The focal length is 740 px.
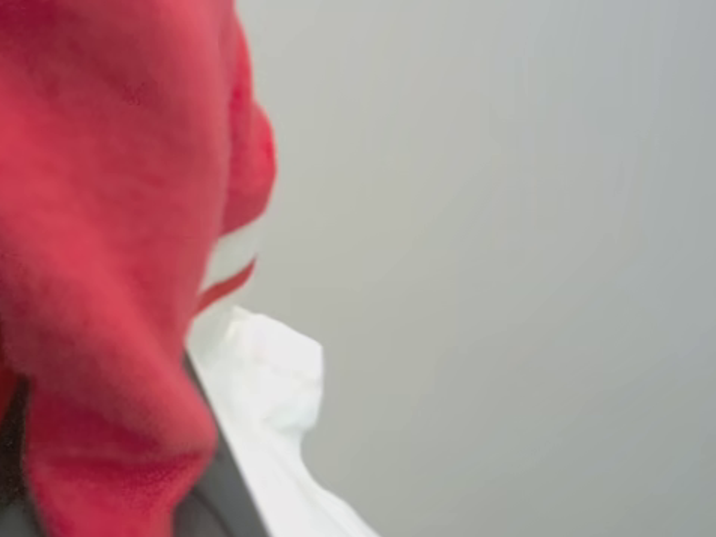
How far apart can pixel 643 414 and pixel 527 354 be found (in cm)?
8.3

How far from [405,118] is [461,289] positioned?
12.8cm

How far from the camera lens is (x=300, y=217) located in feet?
1.878

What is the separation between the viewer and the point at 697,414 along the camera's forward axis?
573 millimetres

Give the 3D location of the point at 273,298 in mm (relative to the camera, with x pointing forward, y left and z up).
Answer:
(596, 67, -24)

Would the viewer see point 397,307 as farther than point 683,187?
Yes

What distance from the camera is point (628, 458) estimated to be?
1.941ft

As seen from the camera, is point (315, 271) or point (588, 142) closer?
point (588, 142)

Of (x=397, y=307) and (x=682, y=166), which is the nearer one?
(x=682, y=166)

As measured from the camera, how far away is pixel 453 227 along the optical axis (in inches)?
21.91

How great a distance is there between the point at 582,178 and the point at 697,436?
0.643ft

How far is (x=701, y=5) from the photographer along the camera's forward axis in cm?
49.4

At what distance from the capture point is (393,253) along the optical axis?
0.570m

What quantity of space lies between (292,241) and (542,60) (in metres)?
0.200

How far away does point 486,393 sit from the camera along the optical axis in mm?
594

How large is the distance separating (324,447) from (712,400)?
267 mm

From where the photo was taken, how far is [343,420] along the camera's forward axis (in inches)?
24.49

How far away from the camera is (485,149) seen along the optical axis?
0.537 m

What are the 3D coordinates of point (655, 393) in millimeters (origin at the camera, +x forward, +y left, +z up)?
(573, -191, -85)

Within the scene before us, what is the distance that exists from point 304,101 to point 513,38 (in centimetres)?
13.5

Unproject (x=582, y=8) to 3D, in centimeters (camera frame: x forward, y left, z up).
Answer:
(50.2, -12.7, 15.4)
